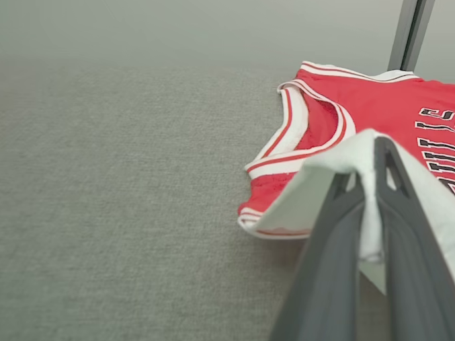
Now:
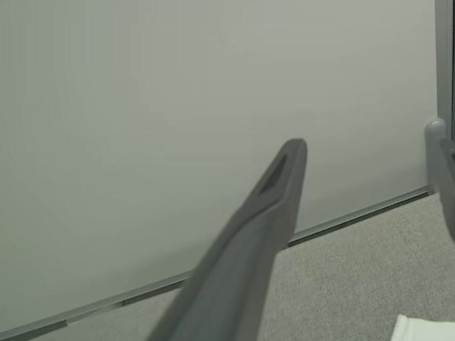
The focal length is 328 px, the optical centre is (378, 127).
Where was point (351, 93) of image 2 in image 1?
[331, 23]
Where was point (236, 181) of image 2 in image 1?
[224, 58]
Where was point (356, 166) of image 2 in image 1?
hidden
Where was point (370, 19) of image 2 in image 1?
out of view
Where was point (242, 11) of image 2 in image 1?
out of view
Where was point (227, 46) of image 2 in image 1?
out of view
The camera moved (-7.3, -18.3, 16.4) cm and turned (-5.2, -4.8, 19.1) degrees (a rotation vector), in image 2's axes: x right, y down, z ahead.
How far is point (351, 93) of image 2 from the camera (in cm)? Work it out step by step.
Same point in image 1: (331, 23)
Lens distortion: small
Without the rotation = (331, 23) rotated by (5.2, 4.8, -19.1) degrees = (320, 9)
Disparity in y = 9 - 93 = -84 px
Pixels from centre = 9 - 127 = -118 px
Depth = (focal length * move down - pixels from centre * move ahead) / disparity = (328 * (-18.3) - (-118) * 16.4) / (-84) = (-6002.4 - (-1935.2)) / (-84) = -4067.2 / (-84) = 48.4 cm
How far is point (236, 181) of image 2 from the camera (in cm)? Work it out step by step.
Same point in image 1: (224, 58)
Lens distortion: small
Without the rotation = (224, 58) rotated by (5.2, 4.8, -19.1) degrees = (235, 79)
Disparity in y = 79 - 181 = -102 px
Pixels from centre = 79 - 127 = -48 px
Depth = (focal length * move down - pixels from centre * move ahead) / disparity = (328 * (-18.3) - (-48) * 16.4) / (-102) = (-6002.4 - (-787.2)) / (-102) = -5215.2 / (-102) = 51.1 cm
